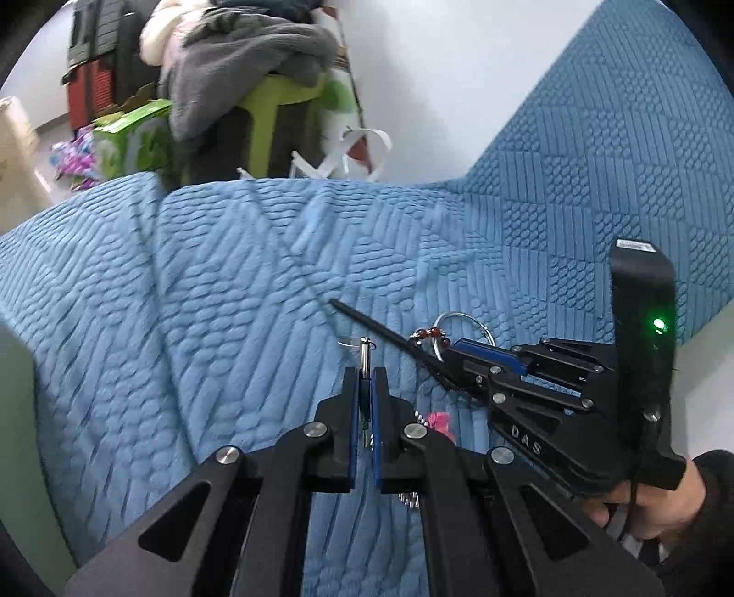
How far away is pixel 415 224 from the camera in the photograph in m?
0.282

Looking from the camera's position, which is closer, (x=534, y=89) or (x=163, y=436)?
(x=163, y=436)

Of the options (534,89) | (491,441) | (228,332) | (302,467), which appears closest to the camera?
(302,467)

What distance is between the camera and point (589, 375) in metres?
0.125

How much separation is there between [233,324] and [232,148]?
0.538 metres

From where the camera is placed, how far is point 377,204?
27.5cm

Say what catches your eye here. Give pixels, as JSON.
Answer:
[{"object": "bangle", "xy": [479, 324]}]

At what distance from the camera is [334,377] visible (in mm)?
156

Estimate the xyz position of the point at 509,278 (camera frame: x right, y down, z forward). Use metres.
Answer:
(0.174, -0.029, 0.303)

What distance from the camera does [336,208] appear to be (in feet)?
0.804

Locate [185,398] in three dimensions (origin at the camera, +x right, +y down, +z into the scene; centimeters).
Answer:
(-9.2, 5.0, 11.9)

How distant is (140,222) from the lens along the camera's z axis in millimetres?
158

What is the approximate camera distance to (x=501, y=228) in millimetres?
323

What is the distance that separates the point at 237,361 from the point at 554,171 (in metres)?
0.360

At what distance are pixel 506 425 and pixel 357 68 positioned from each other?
30.51 inches

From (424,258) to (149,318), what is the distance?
22.3cm

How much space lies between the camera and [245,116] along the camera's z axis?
40.6 centimetres

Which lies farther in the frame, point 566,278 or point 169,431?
point 566,278
